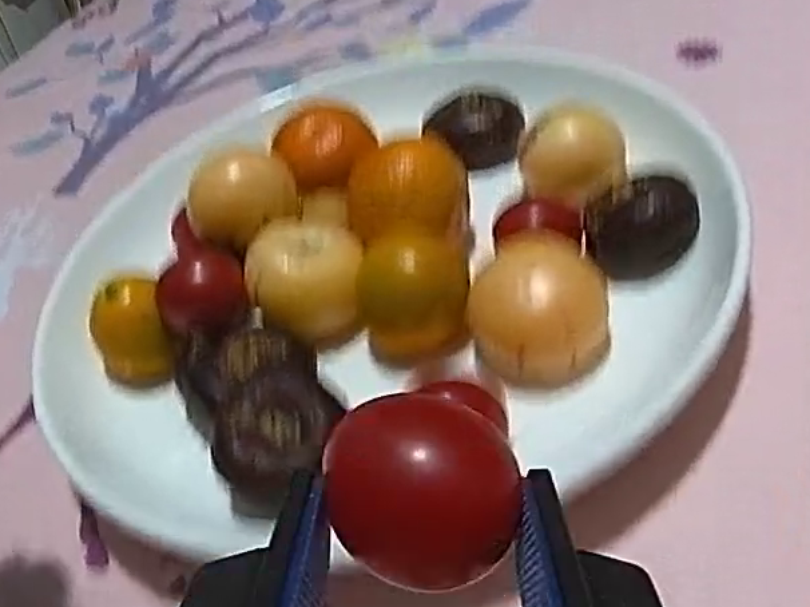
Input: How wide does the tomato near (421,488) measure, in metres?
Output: 0.029
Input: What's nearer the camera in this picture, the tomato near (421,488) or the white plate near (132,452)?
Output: tomato
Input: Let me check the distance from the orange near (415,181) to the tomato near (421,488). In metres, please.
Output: 0.179
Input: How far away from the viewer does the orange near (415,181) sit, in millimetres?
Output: 279
